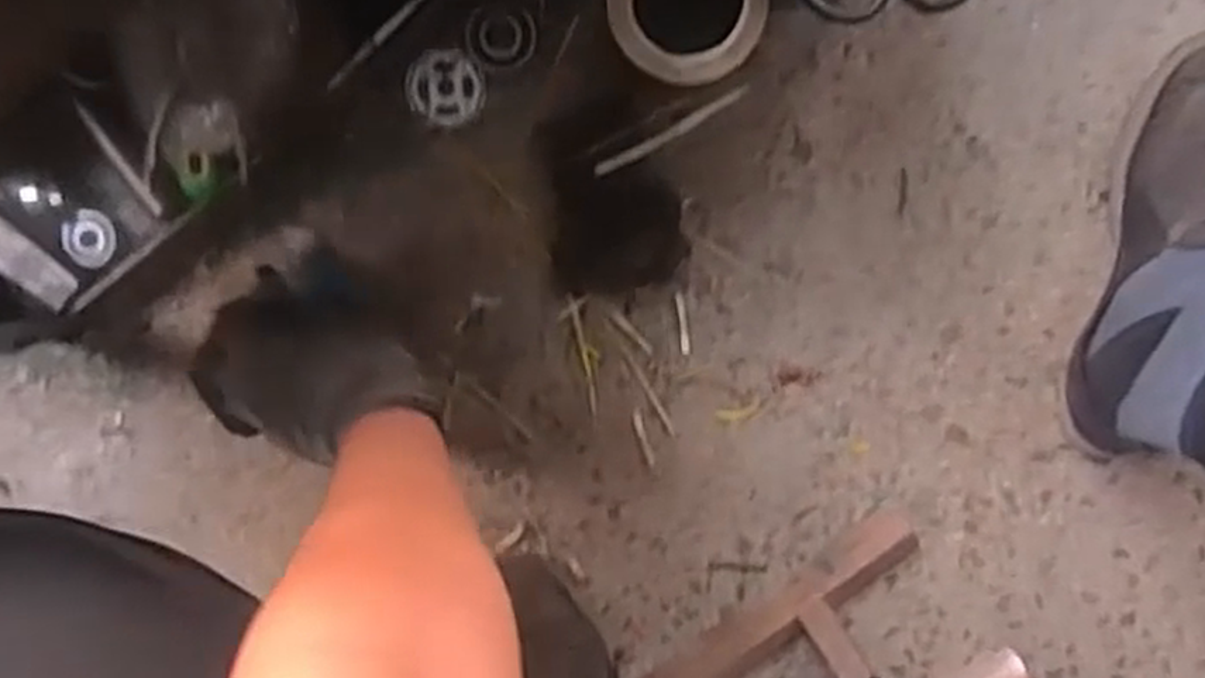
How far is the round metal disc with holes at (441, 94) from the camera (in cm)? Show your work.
Opposite edges: (404, 89), (487, 89)
Actual size ≈ 5.5 cm
Size in pixels = 487 - 404 = 83 px
Focal length ≈ 1090 px
Distance from the camera = focal length × actual size / size in pixels = 1090 × 5.5 / 83 = 72.2 cm
